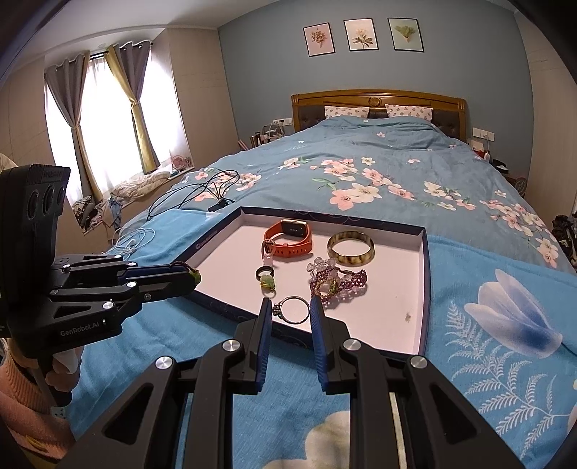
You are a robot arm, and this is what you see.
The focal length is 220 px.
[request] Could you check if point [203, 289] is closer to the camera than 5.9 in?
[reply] no
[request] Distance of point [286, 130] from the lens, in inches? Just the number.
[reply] 92.6
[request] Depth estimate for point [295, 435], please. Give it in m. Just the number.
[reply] 0.121
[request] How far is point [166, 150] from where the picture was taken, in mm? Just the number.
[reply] 2234
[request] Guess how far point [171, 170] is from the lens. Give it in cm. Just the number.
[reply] 222.7
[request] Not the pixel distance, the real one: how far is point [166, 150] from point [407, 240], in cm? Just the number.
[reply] 285.4
